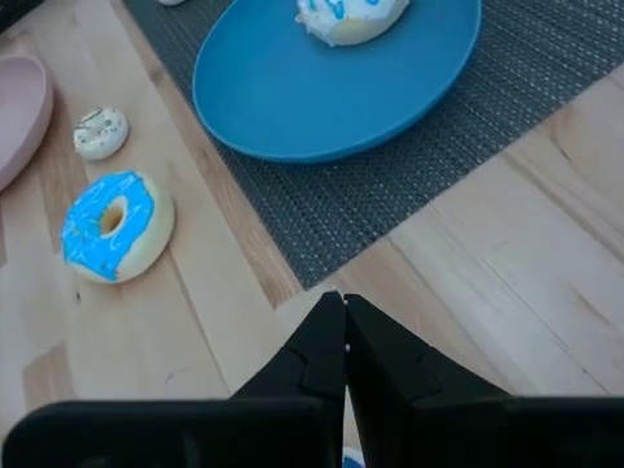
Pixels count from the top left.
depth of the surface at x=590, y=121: 234mm.
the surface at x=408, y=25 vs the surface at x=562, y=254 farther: The surface at x=408, y=25.
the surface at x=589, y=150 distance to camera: 227mm.
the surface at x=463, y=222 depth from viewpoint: 232mm.
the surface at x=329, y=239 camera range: 253mm.
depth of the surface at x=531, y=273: 210mm.
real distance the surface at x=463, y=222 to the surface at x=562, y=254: 49mm.
